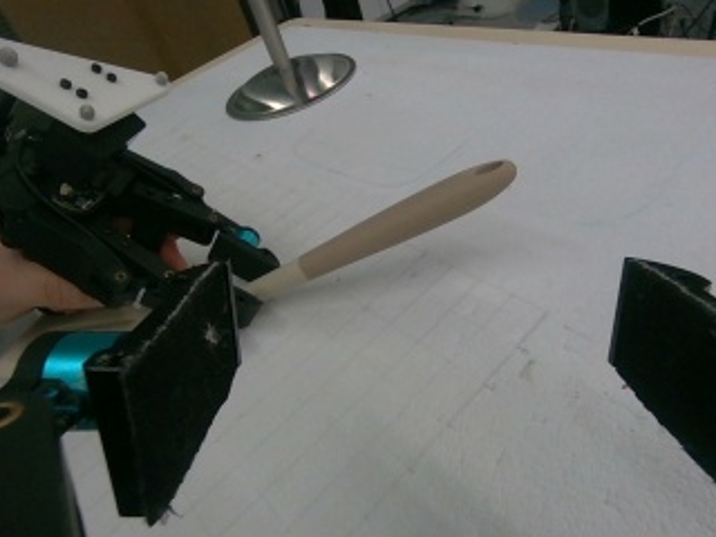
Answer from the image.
[INFO] which nearer pixel [374, 206] vs the spatula at [403, 220]: the spatula at [403, 220]
[INFO] pixel [683, 23] vs pixel [643, 502] nearer: pixel [643, 502]
[INFO] more distant: pixel [372, 198] or pixel [12, 238]: pixel [372, 198]
[INFO] pixel [643, 175] distance to camera: 27.0 centimetres
[INFO] sensor-to-pixel [242, 401] distance: 23.7 centimetres
[INFO] the spatula at [403, 220] to pixel [374, 206] straight line: 9.8 centimetres
